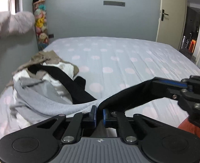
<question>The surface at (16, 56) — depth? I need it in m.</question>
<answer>Roughly 1.180 metres.</answer>
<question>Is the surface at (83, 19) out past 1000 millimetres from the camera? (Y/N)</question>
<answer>Y</answer>
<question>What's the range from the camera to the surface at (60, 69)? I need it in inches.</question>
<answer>19.3 inches, roughly.</answer>
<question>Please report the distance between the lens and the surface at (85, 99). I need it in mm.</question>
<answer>Close to 424 millimetres.</answer>
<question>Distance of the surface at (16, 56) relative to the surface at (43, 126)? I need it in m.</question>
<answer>~1.658 metres</answer>
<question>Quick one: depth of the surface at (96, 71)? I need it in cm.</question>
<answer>Estimated at 62.2 centimetres.</answer>
